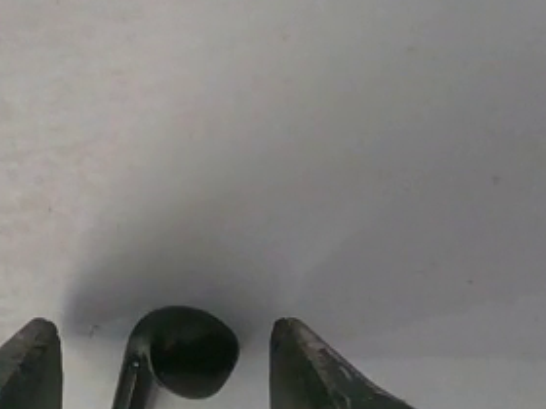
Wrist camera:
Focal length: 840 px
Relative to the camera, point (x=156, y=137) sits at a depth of 13.7 centimetres.
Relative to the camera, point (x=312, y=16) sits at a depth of 12.9 centimetres.
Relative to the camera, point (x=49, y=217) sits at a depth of 14.2 centimetres.
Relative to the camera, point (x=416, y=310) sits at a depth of 14.9 centimetres.
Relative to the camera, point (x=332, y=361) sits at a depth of 11.8 centimetres.
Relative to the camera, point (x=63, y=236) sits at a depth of 14.4 centimetres.
